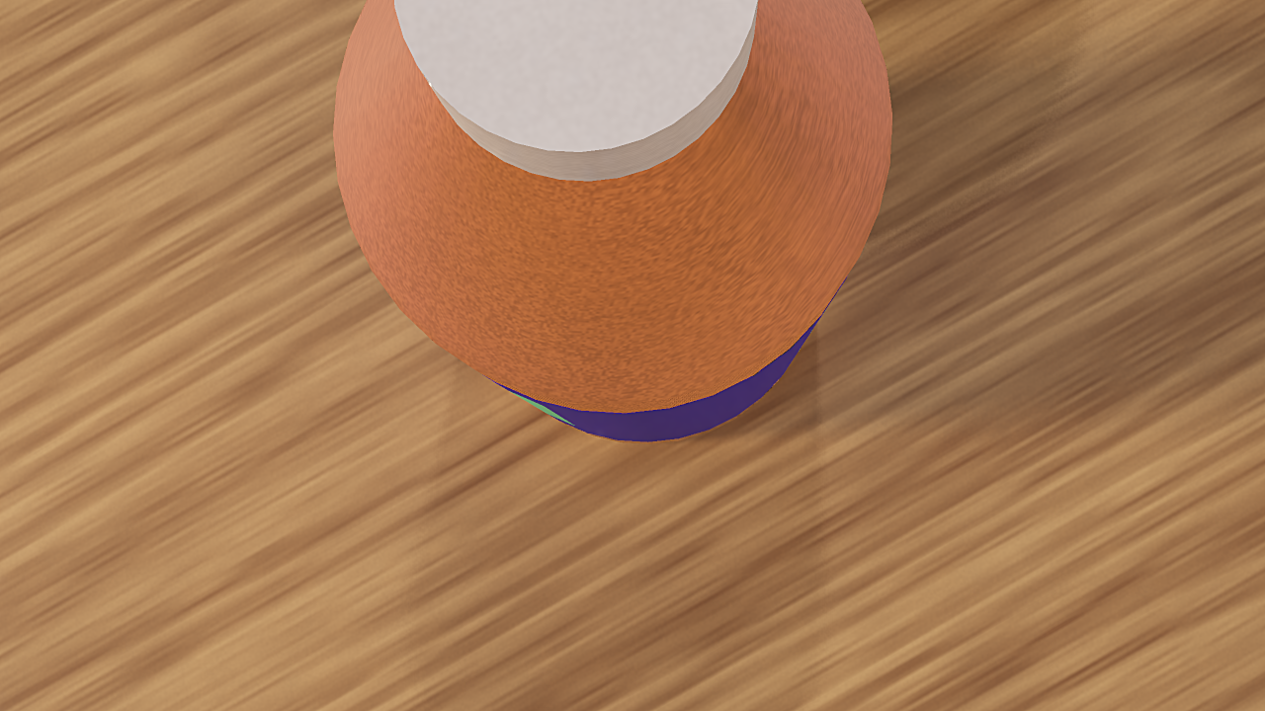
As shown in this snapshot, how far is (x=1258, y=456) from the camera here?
332 mm

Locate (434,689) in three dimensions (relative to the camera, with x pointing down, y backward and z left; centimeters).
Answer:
(6.3, -33.4, 3.7)

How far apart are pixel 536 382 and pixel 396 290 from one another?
0.02 metres

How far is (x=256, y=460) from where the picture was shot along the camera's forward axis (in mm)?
339

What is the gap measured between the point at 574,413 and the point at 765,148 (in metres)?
0.07

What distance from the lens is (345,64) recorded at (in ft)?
0.67

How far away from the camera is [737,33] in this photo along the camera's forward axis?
0.470ft

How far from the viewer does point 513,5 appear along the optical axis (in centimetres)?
14.4

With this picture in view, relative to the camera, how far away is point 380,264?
7.88 inches

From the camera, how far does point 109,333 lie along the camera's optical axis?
342 millimetres

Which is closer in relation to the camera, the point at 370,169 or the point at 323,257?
the point at 370,169

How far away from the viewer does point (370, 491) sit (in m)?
0.34

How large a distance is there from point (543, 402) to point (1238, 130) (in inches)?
7.03

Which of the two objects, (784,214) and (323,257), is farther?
(323,257)

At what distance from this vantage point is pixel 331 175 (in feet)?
1.13

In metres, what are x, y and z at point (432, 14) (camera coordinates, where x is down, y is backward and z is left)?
(-0.028, -0.144, 0.016)

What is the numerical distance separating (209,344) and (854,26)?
182 mm

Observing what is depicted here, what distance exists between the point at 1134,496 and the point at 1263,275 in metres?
0.05

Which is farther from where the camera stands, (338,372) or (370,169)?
(338,372)

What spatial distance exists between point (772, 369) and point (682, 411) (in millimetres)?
15

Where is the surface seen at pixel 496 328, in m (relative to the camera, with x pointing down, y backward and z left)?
(-0.003, -0.192, 0.015)
